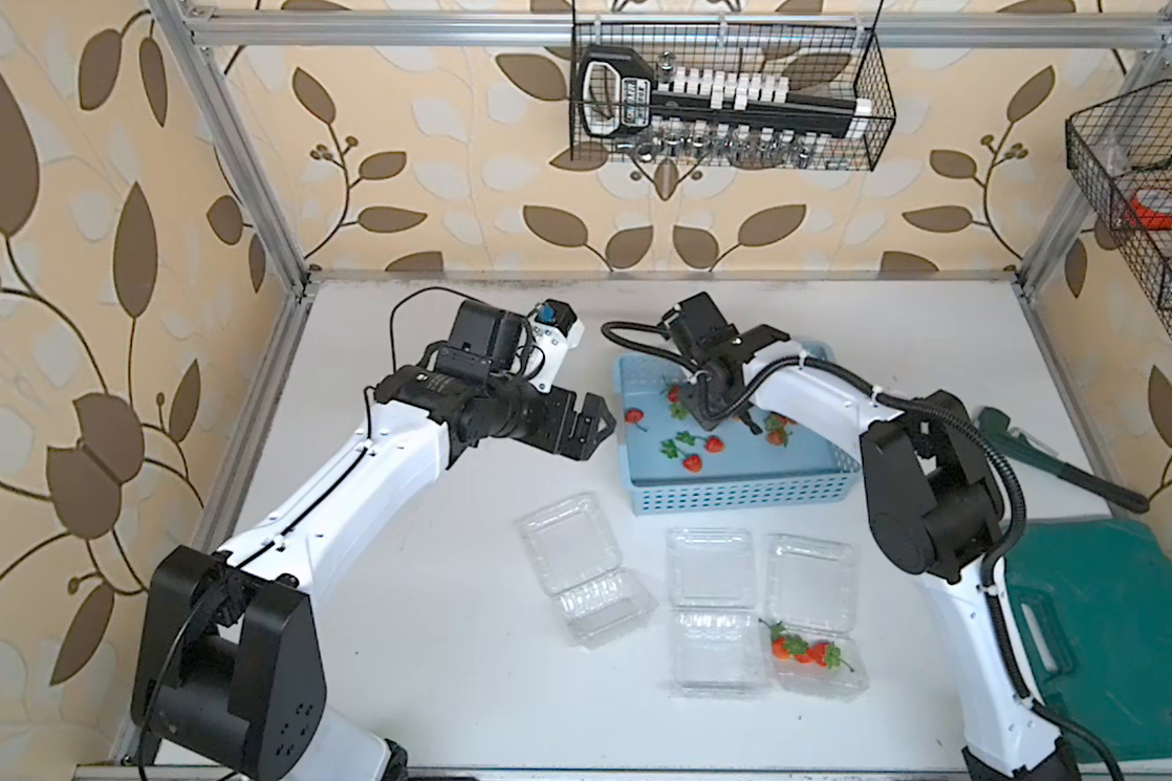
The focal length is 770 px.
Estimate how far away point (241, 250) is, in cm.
114.3
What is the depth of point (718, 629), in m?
0.875
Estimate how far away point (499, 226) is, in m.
1.203
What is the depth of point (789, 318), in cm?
123.8
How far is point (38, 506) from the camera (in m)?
0.746
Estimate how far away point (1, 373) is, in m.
0.692
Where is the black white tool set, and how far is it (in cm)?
(663, 111), 87.7 cm
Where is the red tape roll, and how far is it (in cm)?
(1150, 209), 82.9 cm
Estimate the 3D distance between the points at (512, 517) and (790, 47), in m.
0.672
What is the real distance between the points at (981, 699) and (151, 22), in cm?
112.9
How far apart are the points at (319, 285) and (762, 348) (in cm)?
79.4
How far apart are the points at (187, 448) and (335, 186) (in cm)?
42.7
